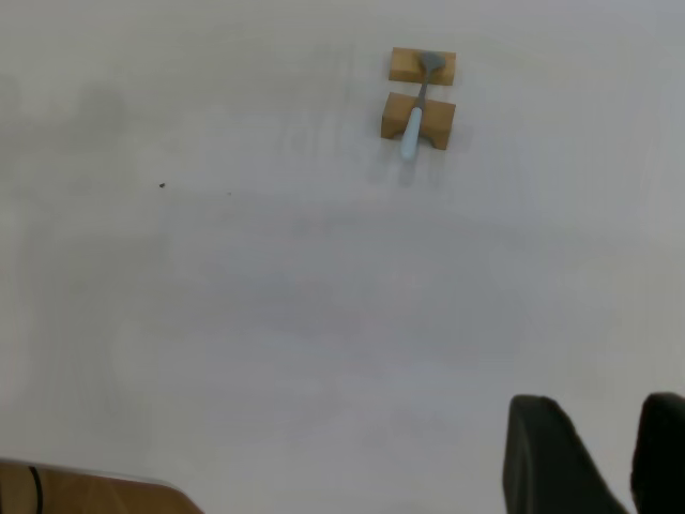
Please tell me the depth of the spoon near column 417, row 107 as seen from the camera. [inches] 21.8 inches
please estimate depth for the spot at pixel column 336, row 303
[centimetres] 50.8 centimetres
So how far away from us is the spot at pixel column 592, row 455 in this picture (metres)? 0.455 metres
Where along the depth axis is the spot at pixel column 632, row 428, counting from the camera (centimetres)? 46.5 centimetres
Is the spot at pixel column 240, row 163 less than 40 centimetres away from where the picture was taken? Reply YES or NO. NO
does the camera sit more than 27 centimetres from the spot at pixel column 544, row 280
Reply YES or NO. YES
